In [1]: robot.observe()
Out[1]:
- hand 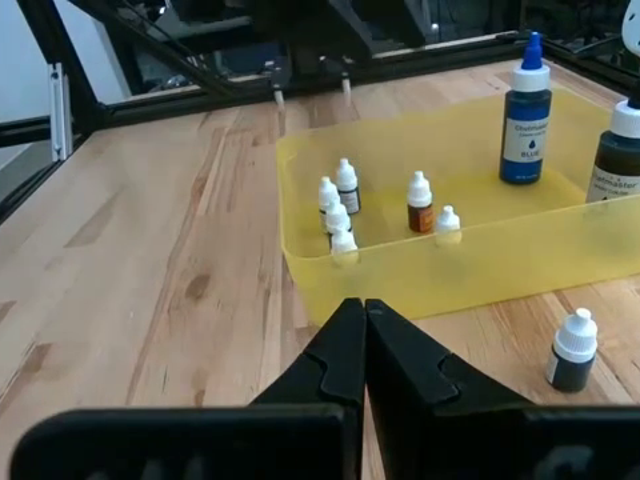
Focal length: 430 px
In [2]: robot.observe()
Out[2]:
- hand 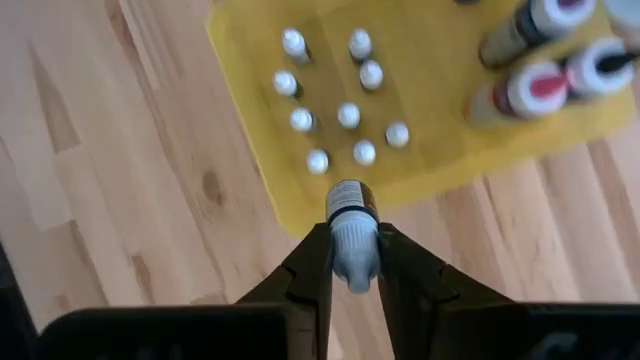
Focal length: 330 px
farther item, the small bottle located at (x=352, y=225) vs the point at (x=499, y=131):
the point at (x=499, y=131)
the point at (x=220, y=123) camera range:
0.314 metres
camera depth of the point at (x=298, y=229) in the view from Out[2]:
0.259 metres
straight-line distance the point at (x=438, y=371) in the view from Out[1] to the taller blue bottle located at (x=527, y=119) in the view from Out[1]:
0.339 metres
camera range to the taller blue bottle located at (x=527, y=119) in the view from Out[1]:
0.349 metres
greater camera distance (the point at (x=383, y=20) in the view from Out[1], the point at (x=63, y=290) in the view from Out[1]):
the point at (x=63, y=290) in the view from Out[1]
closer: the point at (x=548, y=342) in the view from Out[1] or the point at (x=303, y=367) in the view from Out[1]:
the point at (x=303, y=367) in the view from Out[1]
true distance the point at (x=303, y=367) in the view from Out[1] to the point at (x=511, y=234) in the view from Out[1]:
0.204 metres
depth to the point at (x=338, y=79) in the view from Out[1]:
0.698 metres
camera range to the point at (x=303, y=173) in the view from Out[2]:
0.306 metres
